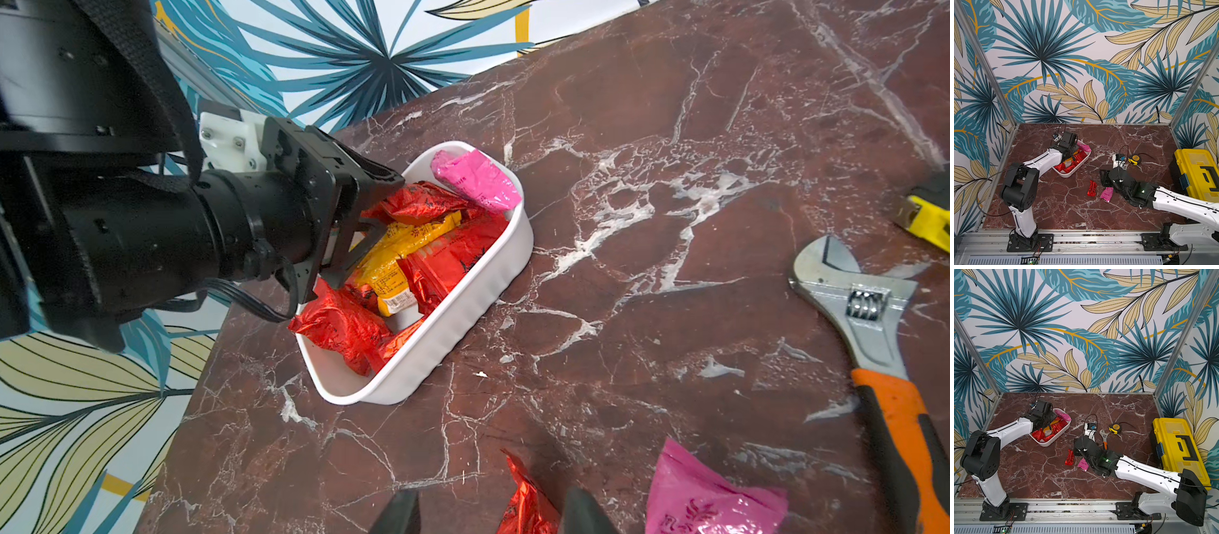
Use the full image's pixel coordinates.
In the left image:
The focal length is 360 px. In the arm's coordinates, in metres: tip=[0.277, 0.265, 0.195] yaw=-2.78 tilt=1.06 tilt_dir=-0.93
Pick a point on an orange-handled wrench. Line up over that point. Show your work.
Orange-handled wrench: at (871, 342)
Going straight down, the gripper lands at: (613, 520)
Error right in the image ≈ 0.160 m
Error up in the image ≈ 0.084 m
Image right, in the arm's axes = (cos(yaw), sin(yaw)) = (cos(-2.78), sin(-2.78)) = (-0.935, -0.354)
Image up, in the arm's axes = (-sin(yaw), cos(yaw)) = (0.354, -0.935)
Move = error right * image right + error up * image up = 0.160 * (-0.935, -0.354) + 0.084 * (0.354, -0.935) = (-0.120, -0.135) m
Target = tip + move = (0.277, 0.265) + (-0.120, -0.135) = (0.157, 0.130) m
Distance to move = sqrt((-0.120)^2 + (-0.135)^2) = 0.181 m
Lined up to begin with (within 0.02 m)? 0.181 >= 0.02, so no
